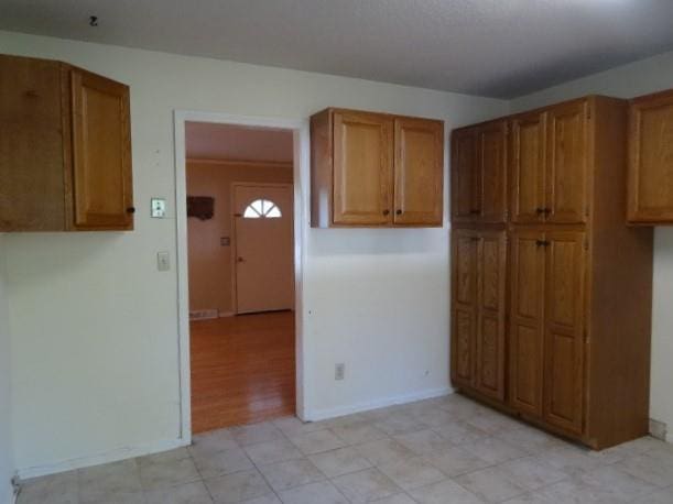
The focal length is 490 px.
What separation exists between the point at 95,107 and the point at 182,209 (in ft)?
2.62

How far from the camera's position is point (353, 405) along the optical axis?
11.5 feet

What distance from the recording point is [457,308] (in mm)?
3764

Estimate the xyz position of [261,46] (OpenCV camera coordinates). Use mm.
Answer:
(-426, -1168, 2775)

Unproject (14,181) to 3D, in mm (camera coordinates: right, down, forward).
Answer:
(-1354, -299, 2055)

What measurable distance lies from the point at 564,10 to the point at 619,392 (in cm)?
218

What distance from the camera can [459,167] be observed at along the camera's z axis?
365cm

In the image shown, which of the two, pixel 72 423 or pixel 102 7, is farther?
pixel 72 423

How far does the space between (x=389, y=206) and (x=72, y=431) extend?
228 cm

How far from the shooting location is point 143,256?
286 cm

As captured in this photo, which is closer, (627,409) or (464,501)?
(464,501)

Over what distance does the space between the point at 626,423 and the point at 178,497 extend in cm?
262

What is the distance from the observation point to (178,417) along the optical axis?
2977mm

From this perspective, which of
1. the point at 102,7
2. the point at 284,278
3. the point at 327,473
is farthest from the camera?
the point at 284,278

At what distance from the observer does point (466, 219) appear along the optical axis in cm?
361

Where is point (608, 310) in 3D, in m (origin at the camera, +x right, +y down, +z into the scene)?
(1.59, 0.34, 2.86)

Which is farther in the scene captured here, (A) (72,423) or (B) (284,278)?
(B) (284,278)

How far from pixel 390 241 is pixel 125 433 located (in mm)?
2119

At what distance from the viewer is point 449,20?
2.42m

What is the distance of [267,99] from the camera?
3.15 m

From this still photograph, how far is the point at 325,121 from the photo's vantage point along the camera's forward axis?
3.05 meters

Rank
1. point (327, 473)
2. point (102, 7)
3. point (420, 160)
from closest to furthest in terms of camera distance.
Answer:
point (102, 7), point (327, 473), point (420, 160)

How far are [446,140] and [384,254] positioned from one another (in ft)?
3.34
